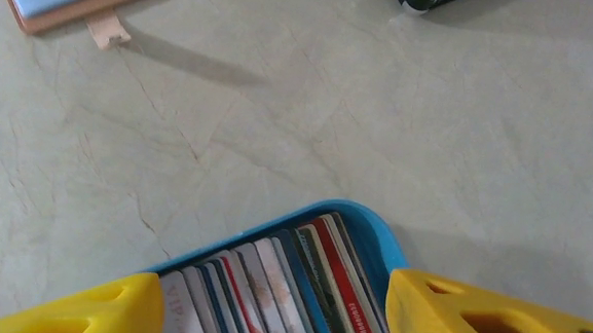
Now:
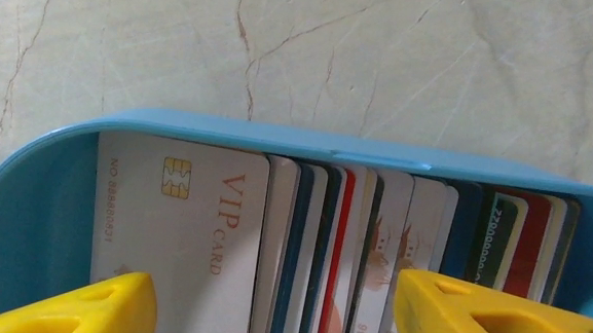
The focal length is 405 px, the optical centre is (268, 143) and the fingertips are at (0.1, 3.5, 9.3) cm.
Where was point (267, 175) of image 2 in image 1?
[183, 279]
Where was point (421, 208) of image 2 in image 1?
[265, 255]
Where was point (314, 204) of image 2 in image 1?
[215, 281]
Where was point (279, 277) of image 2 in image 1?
[218, 328]
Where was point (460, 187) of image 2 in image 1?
[277, 235]
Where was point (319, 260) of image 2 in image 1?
[233, 307]
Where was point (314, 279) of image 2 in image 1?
[236, 318]
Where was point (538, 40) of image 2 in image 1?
[286, 152]
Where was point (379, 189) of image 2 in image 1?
[241, 257]
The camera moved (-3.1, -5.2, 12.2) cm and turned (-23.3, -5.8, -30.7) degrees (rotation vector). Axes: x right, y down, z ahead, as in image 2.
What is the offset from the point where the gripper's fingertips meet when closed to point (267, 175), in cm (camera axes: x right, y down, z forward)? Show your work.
Match in image 1: (183, 279)
Lens distortion: small
Corrected for the turn = (183, 279) rotated by (23.3, 5.8, 30.7) degrees = (213, 68)
Disparity in y = 68 − 175 = -107 px
Pixels from centre = 68 − 143 = -75 px
Depth = (focal length × move down − pixels from centre × move ahead) / disparity = (405 × (-5.2) − (-75) × 12.2) / (-107) = (-2106 − (-915)) / (-107) = -1191 / (-107) = 11.1 cm
Right of the camera = (x − centre x) × depth / focal length = (267 − 268) × 11.1 / 405 = 0.0 cm
Down from the camera = (y − centre y) × depth / focal length = (175 − 143) × 11.1 / 405 = 0.9 cm
From the fingertips = (right, down, depth) − fingertips = (0.0, 0.9, 11.1) − (0.1, 3.5, 9.3) = (-0.1, -2.6, 1.8) cm
Between the fingers? no
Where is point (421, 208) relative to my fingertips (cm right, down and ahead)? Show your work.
Match in image 1: (265, 255)
Lens distortion: small
Corrected for the turn = (265, 255) rotated by (23.3, 5.8, 30.7) degrees = (292, 89)
Disparity in x = 292 − 421 = -129 px
Pixels from centre = 292 − 268 = 24 px
Depth = (focal length × move right − pixels from centre × move ahead) / disparity = (405 × (-3.1) − 24 × 12.2) / (-129) = (-1255.5 − 292.8) / (-129) = -1548.3 / (-129) = 12.0 cm
Right of the camera = (x − centre x) × depth / focal length = (421 − 268) × 12.0 / 405 = 4.5 cm
Down from the camera = (y − centre y) × depth / focal length = (208 − 143) × 12.0 / 405 = 1.9 cm
From the fingertips = (right, down, depth) − fingertips = (4.5, 1.9, 12.0) − (0.1, 3.5, 9.3) = (4.4, -1.6, 2.7) cm
Between the fingers? no
